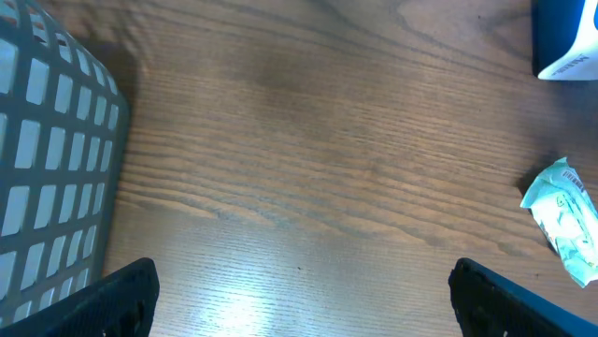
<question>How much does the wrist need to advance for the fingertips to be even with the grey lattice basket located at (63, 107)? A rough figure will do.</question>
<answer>Close to 115 millimeters.</answer>
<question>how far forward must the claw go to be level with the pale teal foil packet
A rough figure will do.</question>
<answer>185 millimeters more.</answer>
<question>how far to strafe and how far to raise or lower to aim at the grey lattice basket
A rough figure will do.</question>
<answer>Shift 148 millimeters left and 24 millimeters up.</answer>
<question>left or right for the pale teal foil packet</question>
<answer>Right, judging by the image.</answer>
